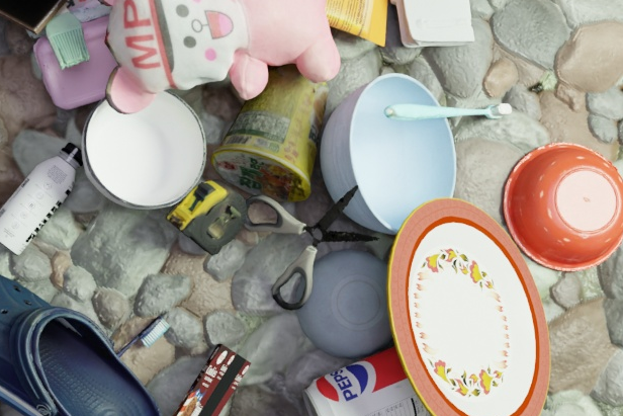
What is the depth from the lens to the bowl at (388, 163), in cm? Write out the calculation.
Edge pixels: (388, 73), (388, 234)
Physical size parallel to the image plane ~ 15.1 cm
Size in the image = 234 - 73 = 161 px
Focal length ~ 930 px
Distance from the camera = focal length * physical size / size in the image = 930 * 15.1 / 161 = 87.2 cm
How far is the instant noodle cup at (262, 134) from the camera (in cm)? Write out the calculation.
Edge pixels: (280, 66), (257, 195)
Physical size parallel to the image plane ~ 12.3 cm
Size in the image = sqrt((280 - 257)**2 + (195 - 66)**2) = 131 px
Distance from the camera = focal length * physical size / size in the image = 930 * 12.3 / 131 = 87.3 cm
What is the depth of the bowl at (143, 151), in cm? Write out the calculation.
Edge pixels: (80, 149), (206, 149)
Physical size parallel to the image plane ~ 11.8 cm
Size in the image = 206 - 80 = 126 px
Distance from the camera = focal length * physical size / size in the image = 930 * 11.8 / 126 = 87.1 cm
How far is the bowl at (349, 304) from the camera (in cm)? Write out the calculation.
Edge pixels: (343, 249), (343, 358)
Physical size parallel to the image plane ~ 10.4 cm
Size in the image = 358 - 249 = 109 px
Distance from the camera = focal length * physical size / size in the image = 930 * 10.4 / 109 = 88.7 cm
